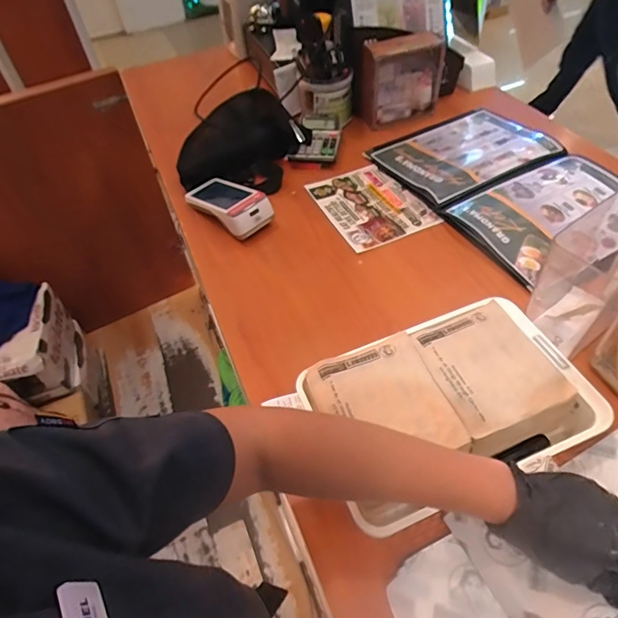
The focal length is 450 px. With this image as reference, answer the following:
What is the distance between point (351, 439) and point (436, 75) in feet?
2.84

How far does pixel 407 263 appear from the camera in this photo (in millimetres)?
709

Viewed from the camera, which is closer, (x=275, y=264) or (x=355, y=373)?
(x=355, y=373)

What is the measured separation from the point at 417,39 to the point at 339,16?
0.17 metres

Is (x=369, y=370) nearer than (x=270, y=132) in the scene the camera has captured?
Yes

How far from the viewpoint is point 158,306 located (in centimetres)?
183.8

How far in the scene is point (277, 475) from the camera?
34.1cm

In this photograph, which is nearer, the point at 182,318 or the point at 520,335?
the point at 520,335

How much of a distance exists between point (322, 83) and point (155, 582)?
90.3cm

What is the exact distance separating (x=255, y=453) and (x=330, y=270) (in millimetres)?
433

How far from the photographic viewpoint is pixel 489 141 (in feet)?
2.90

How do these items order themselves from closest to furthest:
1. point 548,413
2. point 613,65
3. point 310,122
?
1. point 548,413
2. point 310,122
3. point 613,65

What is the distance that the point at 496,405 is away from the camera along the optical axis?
0.47m

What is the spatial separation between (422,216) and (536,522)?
1.771ft

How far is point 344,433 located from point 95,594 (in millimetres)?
189

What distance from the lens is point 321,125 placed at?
924 mm

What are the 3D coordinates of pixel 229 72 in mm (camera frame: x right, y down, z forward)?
(-173, -512, 973)

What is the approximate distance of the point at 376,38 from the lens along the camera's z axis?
3.102ft

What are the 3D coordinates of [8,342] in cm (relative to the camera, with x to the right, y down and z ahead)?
(-84.0, 9.2, 125.3)

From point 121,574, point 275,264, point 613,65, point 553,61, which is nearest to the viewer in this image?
point 121,574

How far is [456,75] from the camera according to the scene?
3.379ft

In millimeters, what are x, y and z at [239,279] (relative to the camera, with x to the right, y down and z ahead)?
(-115, -48, 743)

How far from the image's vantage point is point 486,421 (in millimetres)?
462
